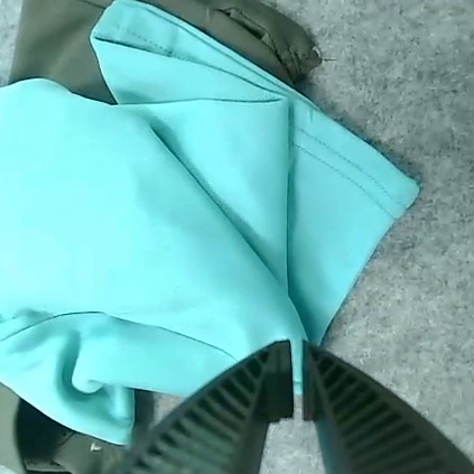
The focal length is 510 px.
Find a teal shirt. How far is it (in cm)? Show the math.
Position in the image: (194, 223)
Edge pixels: (30, 401), (239, 58)
Size in the image = √((239 − 30)² + (401 − 58)²) = 402 px
Actual size ≈ 15.1 cm
Depth = focal length × actual size ÷ size in the image = 510 × 15.1 ÷ 402 = 19.2 cm
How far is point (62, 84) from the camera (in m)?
0.206
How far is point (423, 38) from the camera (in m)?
0.206
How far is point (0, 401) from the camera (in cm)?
20.0
